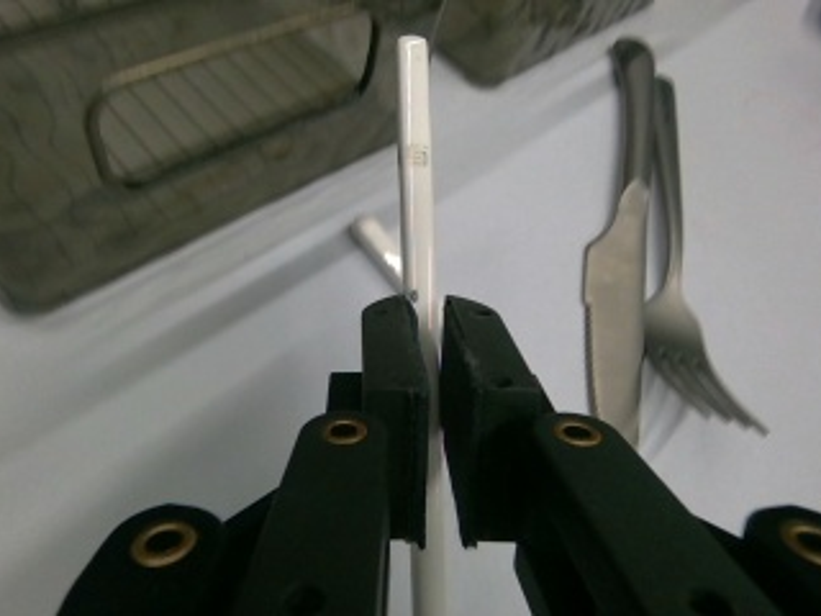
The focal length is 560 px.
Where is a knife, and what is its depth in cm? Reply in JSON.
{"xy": [617, 250], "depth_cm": 20.3}
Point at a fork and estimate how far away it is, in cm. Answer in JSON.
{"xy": [673, 329], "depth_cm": 18.9}
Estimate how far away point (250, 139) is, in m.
0.158
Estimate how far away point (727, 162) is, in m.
0.245
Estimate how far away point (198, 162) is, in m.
0.151
